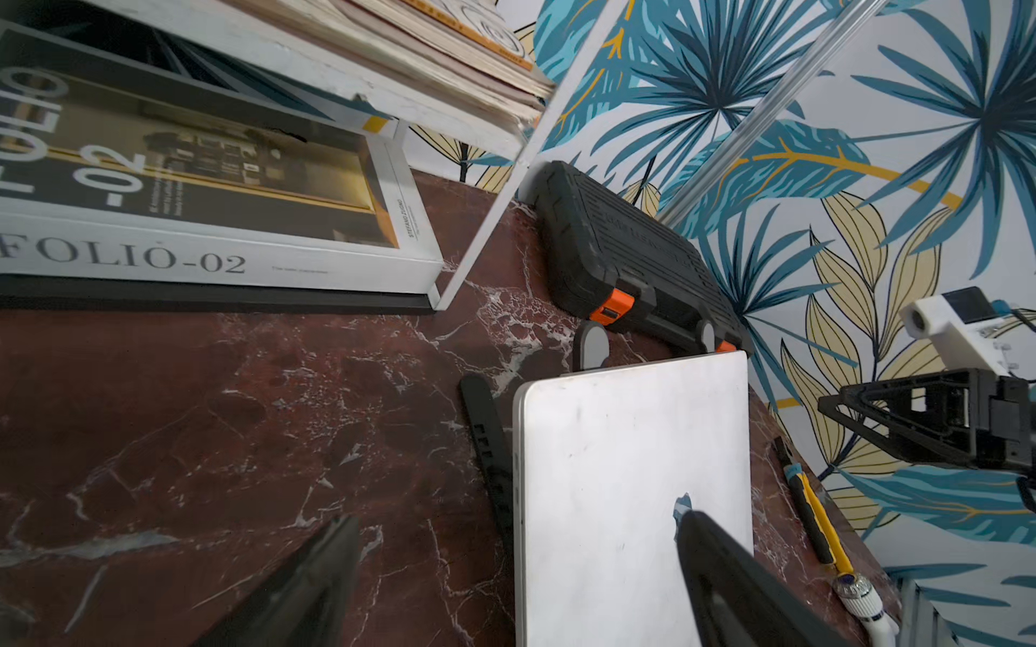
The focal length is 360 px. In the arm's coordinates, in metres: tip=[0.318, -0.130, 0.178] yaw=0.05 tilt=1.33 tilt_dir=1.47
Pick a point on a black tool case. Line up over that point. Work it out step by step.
Black tool case: pixel (631, 277)
Where the gripper would land: (348, 632)
Gap right in the image ≈ 0.218 m
Gap up in the image ≈ 0.343 m
Image right, in the arm's axes = (cos(yaw), sin(yaw)) = (cos(0.05), sin(0.05)) = (0.999, 0.050)
Image up, in the arm's axes = (-sin(yaw), cos(yaw)) = (-0.050, 0.999)
Move = gap right × image right + gap up × image up = 0.218 × (0.999, 0.050) + 0.343 × (-0.050, 0.999) = (0.201, 0.354) m
New position = tip + move = (0.318, -0.130) + (0.201, 0.354) = (0.519, 0.224) m
Length of the move = √(0.201² + 0.354²) = 0.407 m
Lined up to begin with (within 0.02 m)? 0.407 ≥ 0.02, so no
